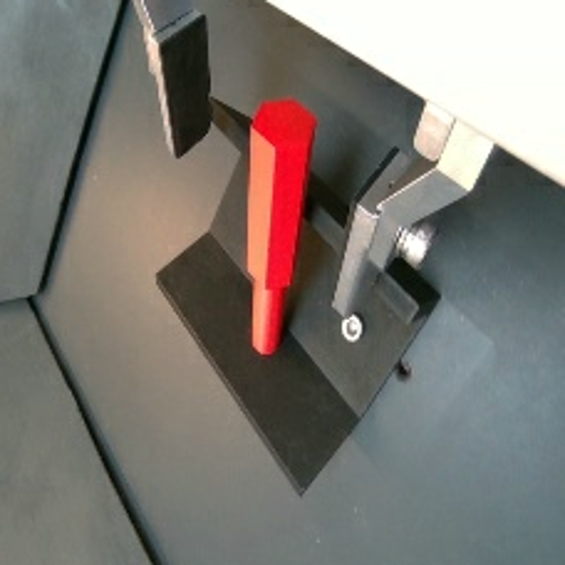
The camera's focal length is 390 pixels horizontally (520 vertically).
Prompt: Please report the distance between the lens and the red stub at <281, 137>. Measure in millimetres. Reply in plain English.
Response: The red stub at <281, 137> sits 124 millimetres from the camera.

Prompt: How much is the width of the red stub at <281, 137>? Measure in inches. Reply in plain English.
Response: The breadth of the red stub at <281, 137> is about 0.7 inches.

